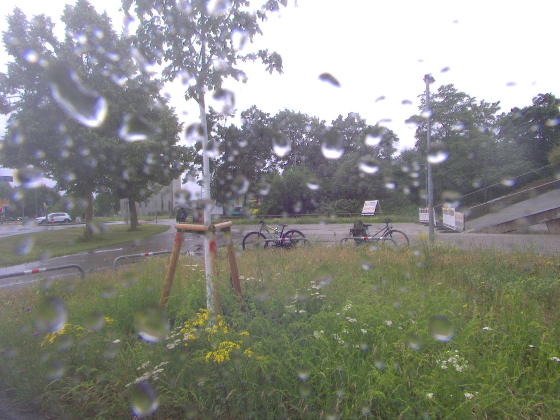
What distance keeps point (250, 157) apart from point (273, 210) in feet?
38.7

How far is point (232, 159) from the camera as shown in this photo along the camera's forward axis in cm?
5421

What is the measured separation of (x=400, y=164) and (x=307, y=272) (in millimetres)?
42223

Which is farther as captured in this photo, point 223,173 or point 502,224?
point 223,173

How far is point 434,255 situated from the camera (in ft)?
22.5

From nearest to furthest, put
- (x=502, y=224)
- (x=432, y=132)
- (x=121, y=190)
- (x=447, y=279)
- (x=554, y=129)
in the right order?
(x=447, y=279) → (x=432, y=132) → (x=502, y=224) → (x=121, y=190) → (x=554, y=129)

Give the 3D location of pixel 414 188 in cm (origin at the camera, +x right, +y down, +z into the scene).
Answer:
(1735, -270, 4324)

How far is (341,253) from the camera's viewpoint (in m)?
7.64

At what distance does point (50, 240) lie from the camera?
18407 millimetres

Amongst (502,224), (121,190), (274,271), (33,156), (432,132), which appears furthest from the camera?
(121,190)

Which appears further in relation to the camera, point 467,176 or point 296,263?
point 467,176

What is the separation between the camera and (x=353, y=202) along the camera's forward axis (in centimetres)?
3975

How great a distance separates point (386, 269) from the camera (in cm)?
611

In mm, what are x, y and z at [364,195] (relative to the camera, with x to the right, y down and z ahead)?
(11146, -1804, 44414)

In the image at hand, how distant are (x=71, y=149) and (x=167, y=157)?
11287 mm

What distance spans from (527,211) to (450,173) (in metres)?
25.1

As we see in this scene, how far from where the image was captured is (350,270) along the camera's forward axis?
615 cm

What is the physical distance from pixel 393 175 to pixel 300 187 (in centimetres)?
1115

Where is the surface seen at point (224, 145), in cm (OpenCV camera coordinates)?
(-829, -922, 5222)

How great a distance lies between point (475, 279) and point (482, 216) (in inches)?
647

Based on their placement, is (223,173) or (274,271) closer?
(274,271)

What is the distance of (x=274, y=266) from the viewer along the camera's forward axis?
6844 millimetres

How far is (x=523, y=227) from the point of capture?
1343 cm
